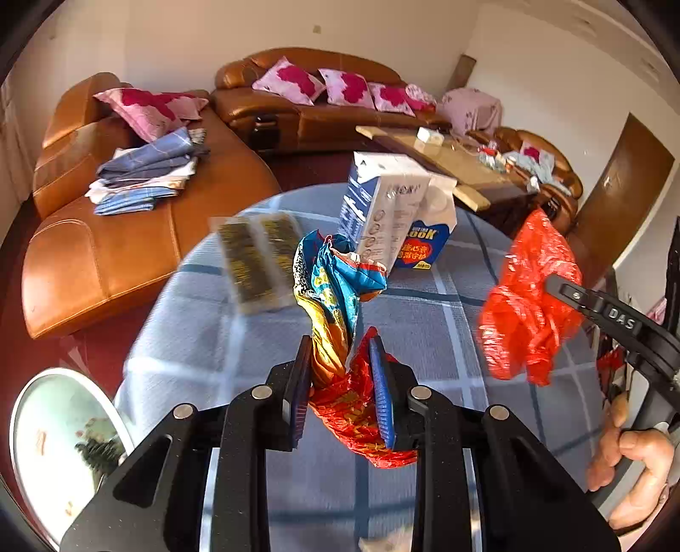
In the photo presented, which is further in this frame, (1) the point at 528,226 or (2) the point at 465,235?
(2) the point at 465,235

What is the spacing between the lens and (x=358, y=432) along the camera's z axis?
105 mm

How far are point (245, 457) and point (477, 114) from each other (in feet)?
12.451

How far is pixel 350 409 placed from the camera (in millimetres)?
104

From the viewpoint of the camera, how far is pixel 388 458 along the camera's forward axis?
10.4cm

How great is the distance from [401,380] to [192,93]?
2277mm

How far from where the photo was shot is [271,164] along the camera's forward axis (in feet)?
5.276

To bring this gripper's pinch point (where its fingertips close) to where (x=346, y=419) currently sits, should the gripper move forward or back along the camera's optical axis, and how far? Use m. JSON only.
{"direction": "back", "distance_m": 0.027}

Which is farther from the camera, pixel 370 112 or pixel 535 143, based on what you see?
pixel 535 143

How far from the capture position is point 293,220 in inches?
11.88

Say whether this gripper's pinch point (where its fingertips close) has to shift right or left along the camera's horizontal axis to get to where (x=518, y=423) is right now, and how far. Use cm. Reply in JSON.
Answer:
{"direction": "right", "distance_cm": 5.3}

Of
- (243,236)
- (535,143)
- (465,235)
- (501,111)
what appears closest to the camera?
(243,236)

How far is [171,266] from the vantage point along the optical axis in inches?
23.04

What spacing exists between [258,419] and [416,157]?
125.2cm

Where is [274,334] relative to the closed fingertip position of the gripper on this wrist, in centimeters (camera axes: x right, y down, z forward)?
(-5.5, 1.2, 8.1)

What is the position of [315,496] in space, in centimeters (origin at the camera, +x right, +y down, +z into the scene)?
(-1.7, 15.0, 13.4)

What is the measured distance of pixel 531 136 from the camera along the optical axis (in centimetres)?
225.4

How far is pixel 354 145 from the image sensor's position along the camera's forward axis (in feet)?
6.188

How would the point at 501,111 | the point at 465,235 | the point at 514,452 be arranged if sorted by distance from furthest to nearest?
the point at 501,111, the point at 465,235, the point at 514,452

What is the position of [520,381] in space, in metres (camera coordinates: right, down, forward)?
(0.203, 0.115, 0.227)

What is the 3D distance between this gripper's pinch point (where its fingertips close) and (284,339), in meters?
0.094

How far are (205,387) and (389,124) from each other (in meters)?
2.261

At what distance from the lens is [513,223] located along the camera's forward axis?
1.605 metres

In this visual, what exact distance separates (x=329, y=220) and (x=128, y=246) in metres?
0.597

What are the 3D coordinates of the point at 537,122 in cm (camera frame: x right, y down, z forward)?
(264.2, -210.3, 227.1)

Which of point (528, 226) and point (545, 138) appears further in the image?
point (545, 138)

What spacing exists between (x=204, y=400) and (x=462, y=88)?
424.3 cm
